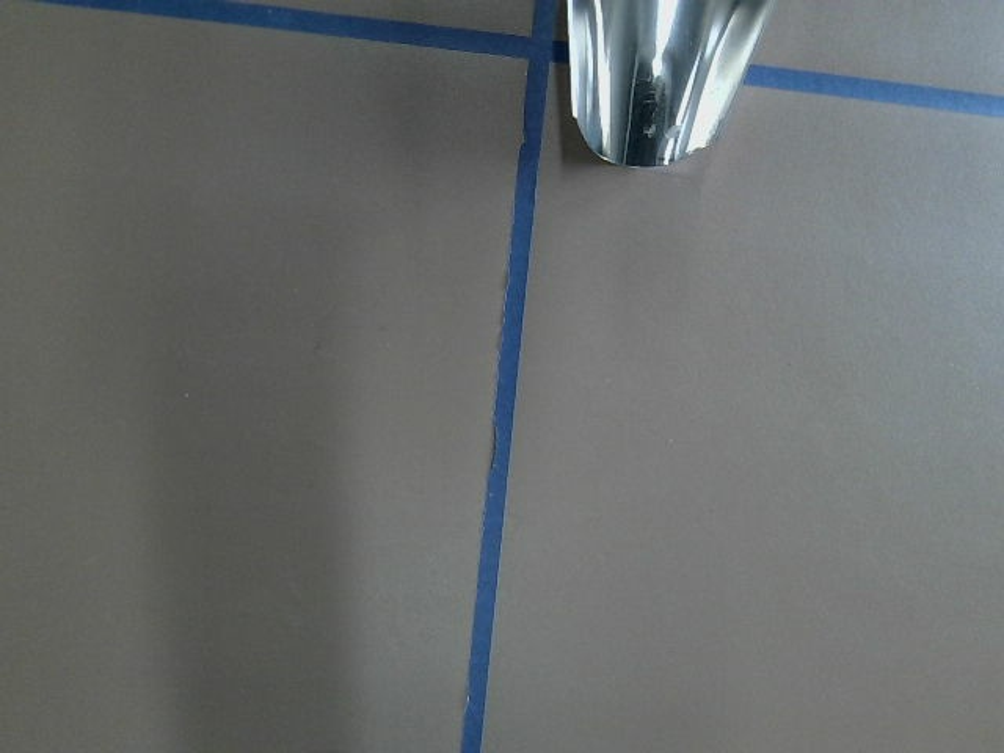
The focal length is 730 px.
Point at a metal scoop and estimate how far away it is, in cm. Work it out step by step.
Position in the image: (650, 113)
Edges: (571, 83), (741, 83)
Span in pixels = 741 - 571 = 170 px
Real span ~ 7.6 cm
Distance from the camera = focal length * real span / span in pixels = 730 * 7.6 / 170 = 32.6 cm
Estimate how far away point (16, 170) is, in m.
0.332
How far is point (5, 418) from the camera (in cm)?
34.1
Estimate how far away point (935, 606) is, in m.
0.380
